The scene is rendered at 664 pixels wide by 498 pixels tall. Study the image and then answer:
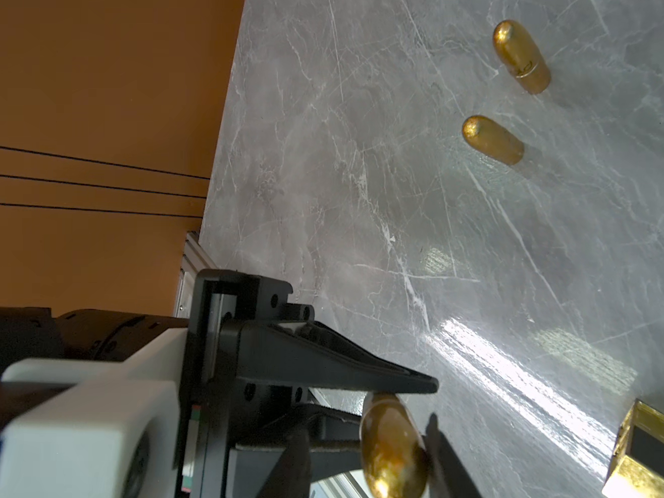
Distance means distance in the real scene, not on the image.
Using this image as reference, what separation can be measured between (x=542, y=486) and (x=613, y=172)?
0.208m

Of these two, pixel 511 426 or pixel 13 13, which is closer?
pixel 511 426

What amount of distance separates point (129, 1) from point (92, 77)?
0.106m

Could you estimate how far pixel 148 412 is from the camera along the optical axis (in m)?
0.080

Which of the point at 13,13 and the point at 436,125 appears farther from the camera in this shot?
the point at 13,13

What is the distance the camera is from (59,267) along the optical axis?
57.9cm

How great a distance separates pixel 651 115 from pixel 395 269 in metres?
0.211

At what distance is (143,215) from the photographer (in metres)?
0.621

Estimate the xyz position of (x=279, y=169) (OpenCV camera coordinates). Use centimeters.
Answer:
(-6.6, -9.8, 46.4)

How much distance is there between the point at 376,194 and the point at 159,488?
0.937ft

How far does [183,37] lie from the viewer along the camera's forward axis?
540mm

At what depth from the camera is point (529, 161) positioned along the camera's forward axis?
9.20 inches

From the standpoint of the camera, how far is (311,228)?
16.34 inches

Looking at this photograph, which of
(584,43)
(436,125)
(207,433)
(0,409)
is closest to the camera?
(0,409)

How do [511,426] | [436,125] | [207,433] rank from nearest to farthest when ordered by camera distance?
[207,433] < [511,426] < [436,125]

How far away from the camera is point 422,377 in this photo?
0.140 metres

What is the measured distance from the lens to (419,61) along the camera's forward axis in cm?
30.4

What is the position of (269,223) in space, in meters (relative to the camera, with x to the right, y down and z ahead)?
(-0.083, -0.033, 0.481)

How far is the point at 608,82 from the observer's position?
7.84 inches

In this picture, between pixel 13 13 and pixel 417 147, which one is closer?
pixel 417 147

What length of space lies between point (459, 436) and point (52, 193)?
0.610 m

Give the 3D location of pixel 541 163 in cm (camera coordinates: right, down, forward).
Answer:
(15.0, -5.7, 22.8)

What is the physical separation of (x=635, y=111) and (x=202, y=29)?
0.572 metres
